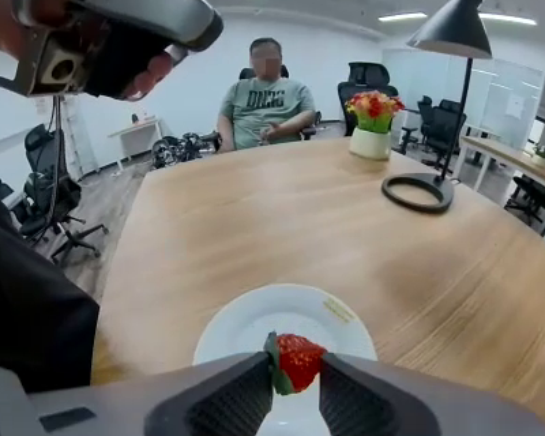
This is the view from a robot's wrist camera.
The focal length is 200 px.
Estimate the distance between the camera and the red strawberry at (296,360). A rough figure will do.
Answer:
The red strawberry at (296,360) is at a depth of 95 millimeters.
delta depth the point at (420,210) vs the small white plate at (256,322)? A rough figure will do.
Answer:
Relative to the small white plate at (256,322), the point at (420,210) is further back by 149 millimeters.
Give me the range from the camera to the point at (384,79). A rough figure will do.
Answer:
Relative to the camera, the point at (384,79) sits at a depth of 1245 millimeters.
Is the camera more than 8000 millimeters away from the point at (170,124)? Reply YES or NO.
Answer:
NO
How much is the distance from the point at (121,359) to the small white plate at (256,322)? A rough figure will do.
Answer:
Going straight from the point at (121,359) to the small white plate at (256,322) covers 147 millimeters.
